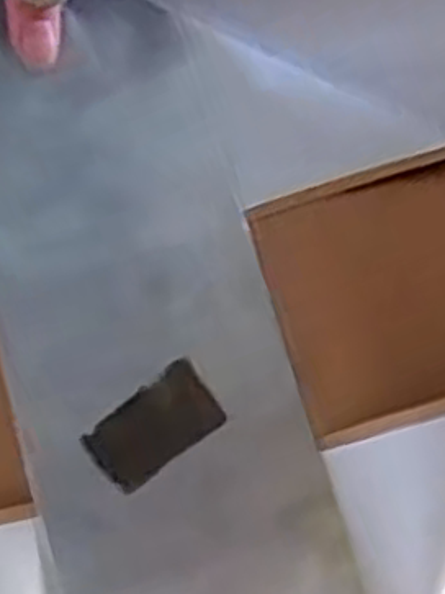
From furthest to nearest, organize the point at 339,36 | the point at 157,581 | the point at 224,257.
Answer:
the point at 339,36
the point at 224,257
the point at 157,581

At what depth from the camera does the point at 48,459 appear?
0.310 m

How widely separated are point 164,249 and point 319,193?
6.0 centimetres

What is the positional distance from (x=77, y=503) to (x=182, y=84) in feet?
0.540

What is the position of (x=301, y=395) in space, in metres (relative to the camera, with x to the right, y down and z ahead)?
(0.027, 0.034, 0.331)

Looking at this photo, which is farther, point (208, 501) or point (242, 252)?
point (242, 252)

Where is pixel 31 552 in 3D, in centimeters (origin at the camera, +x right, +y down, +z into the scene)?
(-6.1, 8.2, 29.7)

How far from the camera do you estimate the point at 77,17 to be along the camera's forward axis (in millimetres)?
371

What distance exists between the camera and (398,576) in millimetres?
315

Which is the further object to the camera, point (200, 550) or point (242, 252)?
point (242, 252)

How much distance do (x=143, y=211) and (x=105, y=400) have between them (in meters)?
0.072

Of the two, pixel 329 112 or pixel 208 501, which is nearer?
pixel 208 501

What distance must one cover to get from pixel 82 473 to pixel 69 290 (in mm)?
65

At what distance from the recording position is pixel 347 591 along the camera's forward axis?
31.3cm

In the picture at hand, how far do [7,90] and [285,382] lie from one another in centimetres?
14.6

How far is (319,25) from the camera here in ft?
1.251

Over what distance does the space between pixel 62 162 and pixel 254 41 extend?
0.091m

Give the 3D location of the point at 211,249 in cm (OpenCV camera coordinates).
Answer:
(-0.4, -1.7, 34.7)

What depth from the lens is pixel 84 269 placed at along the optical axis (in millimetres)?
336

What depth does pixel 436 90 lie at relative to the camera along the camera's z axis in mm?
368

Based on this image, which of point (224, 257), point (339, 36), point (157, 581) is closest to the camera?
point (157, 581)

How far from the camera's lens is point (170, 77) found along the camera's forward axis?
1.221 ft

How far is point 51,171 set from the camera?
0.346m
